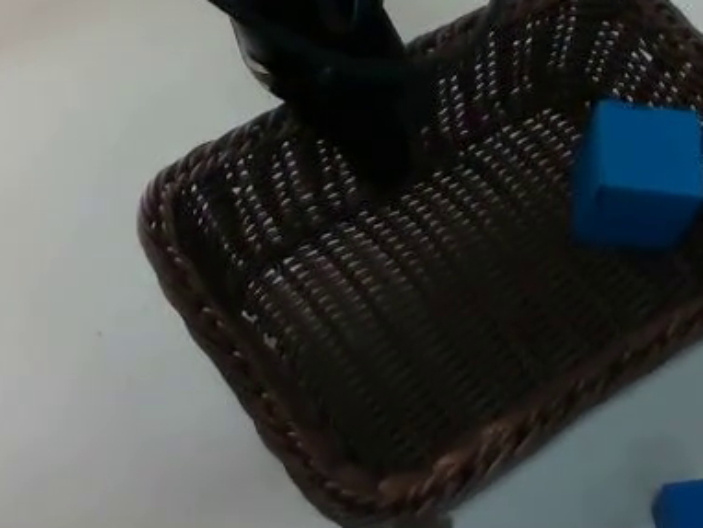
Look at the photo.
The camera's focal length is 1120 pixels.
(1) Roughly how far is the basket seen at x=367, y=495 from the large blue block seen at x=639, y=172 in the actual scene (centimeters)?
Solution: They're about 20.6 cm apart.
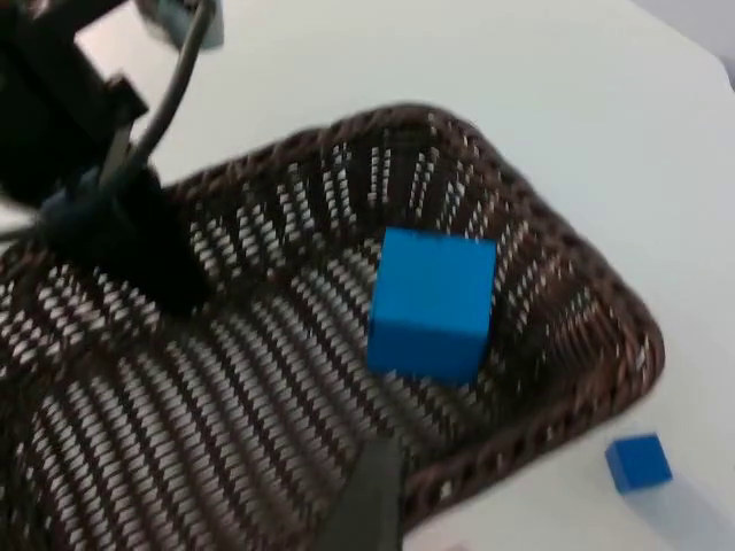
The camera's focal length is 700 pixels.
(2) Roughly how far is the small blue block seen at x=637, y=463 from the basket seen at x=264, y=379 in the actual scene (centimeters)?
Solution: They're about 23.6 cm apart.
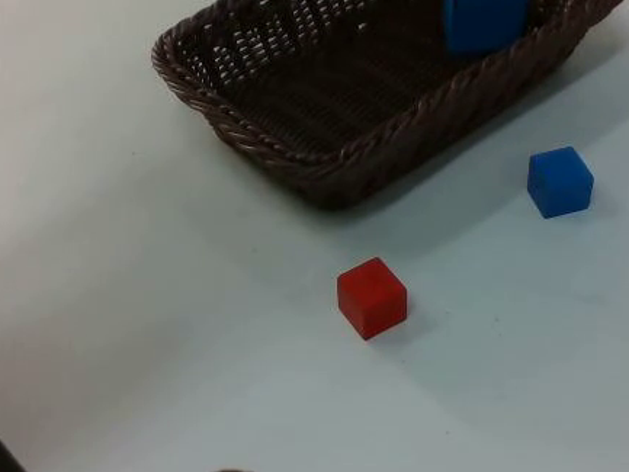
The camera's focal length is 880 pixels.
(3) Roughly how far is the red block seen at x=372, y=299 from the spot at pixel x=283, y=369 in the actual scene (centimeters)?
Solution: They're about 6.2 cm apart.
